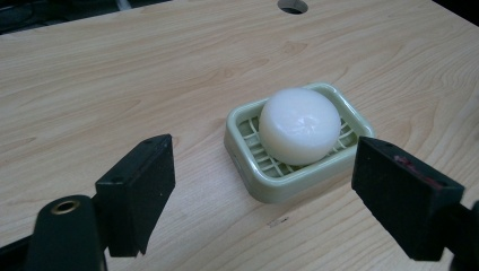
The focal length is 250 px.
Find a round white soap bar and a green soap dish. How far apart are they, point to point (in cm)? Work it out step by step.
Round white soap bar: pixel (299, 120), depth ≈ 19.4 cm
Green soap dish: pixel (275, 180), depth ≈ 18.7 cm
Difference in the image plane ≈ 5.0 cm
Depth difference = 19.4 - 18.7 = 0.7 cm
Distance = √(difference in the image plane² + depth difference²) = √(5.0² + 0.7²) = 5.0 cm
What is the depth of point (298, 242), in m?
0.194
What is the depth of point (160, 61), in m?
0.296
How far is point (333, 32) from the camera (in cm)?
36.1
